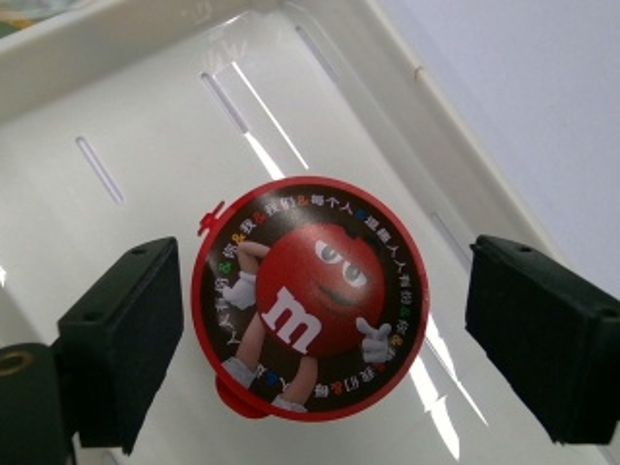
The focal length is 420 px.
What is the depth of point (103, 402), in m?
0.066
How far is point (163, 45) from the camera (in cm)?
19.6
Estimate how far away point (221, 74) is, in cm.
20.1
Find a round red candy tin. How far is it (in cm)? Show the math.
Location: (310, 295)
Opposite edges: (310, 177), (310, 419)
Apparent size = 419 - 177 = 242 px
Actual size ≈ 6.3 cm
Depth = focal length × actual size / apparent size = 420 × 6.3 / 242 = 10.9 cm
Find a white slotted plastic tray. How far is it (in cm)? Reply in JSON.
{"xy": [74, 59], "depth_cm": 17.1}
